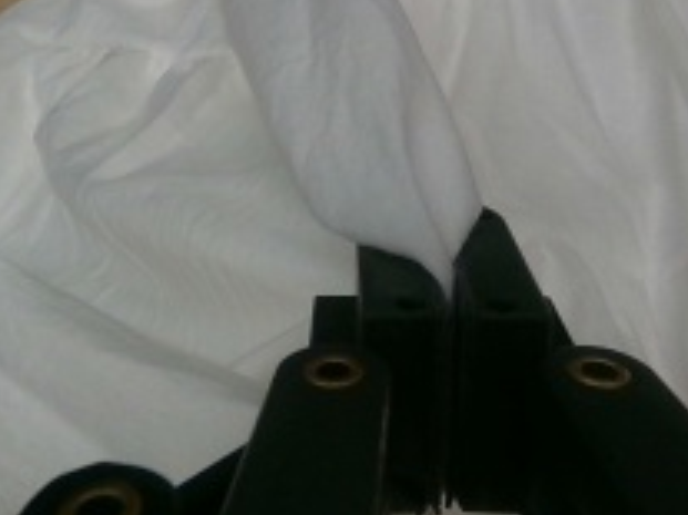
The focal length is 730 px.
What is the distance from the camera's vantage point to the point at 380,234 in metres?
0.110

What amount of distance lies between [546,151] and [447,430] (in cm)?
25.8

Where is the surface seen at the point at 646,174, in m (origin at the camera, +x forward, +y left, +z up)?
(0.307, -0.130, 0.036)

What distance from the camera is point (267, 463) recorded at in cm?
6.1

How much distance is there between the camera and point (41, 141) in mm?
307

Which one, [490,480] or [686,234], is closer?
[490,480]

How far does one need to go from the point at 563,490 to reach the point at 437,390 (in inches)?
0.72

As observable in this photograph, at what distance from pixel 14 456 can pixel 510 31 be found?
0.300 m

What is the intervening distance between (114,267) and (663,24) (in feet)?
0.973

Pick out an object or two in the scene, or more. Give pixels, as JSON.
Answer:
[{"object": "white garment", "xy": [347, 78]}]

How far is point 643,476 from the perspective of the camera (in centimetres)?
5.8

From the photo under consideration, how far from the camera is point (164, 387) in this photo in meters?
0.235

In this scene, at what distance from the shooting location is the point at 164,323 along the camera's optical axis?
0.254m

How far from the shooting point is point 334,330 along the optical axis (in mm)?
90

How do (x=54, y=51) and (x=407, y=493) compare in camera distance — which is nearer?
(x=407, y=493)

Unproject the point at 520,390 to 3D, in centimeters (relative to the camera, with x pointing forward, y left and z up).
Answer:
(8.0, -1.9, -1.4)

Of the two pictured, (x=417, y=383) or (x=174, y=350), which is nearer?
(x=417, y=383)

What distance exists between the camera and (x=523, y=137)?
0.327m
